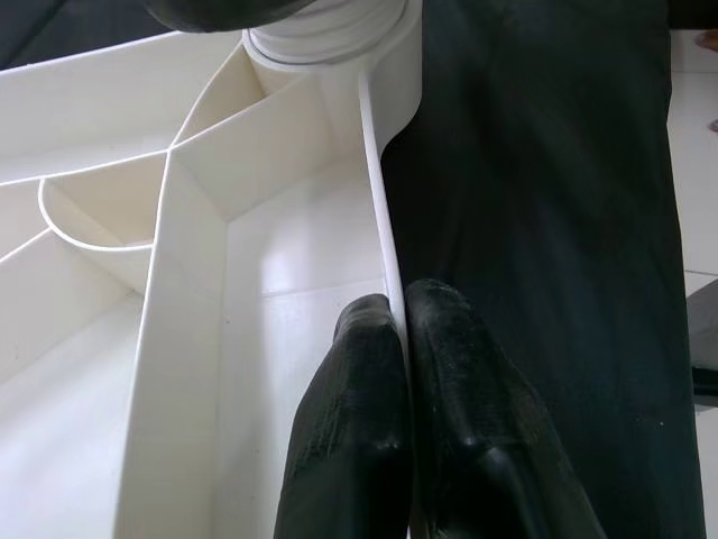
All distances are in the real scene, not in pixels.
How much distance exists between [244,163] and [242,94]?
0.030 metres

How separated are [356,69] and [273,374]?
10.0 centimetres

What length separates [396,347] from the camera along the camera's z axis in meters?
0.071

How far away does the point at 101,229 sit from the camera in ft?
0.551

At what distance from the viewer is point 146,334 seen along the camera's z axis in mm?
115

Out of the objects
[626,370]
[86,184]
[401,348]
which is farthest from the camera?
[86,184]

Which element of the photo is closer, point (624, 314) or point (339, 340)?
point (339, 340)

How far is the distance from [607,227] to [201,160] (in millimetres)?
135

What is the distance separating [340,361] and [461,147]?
0.419 ft

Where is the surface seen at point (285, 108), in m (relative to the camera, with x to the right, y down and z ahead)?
(-0.027, -0.055, 0.155)

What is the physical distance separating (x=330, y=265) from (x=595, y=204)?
3.49 inches

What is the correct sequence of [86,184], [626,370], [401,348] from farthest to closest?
1. [86,184]
2. [626,370]
3. [401,348]

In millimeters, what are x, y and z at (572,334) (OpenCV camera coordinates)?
(57, 18, 125)

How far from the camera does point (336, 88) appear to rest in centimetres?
15.3

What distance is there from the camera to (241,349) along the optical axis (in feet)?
0.465

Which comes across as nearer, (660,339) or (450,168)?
(660,339)

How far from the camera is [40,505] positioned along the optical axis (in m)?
0.136

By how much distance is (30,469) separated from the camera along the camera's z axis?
143mm

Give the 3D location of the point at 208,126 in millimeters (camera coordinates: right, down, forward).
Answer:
(-57, -52, 165)

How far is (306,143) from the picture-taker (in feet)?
0.550

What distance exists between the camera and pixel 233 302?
152mm

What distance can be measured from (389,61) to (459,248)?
0.065 metres

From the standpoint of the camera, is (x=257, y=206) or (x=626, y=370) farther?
(x=257, y=206)
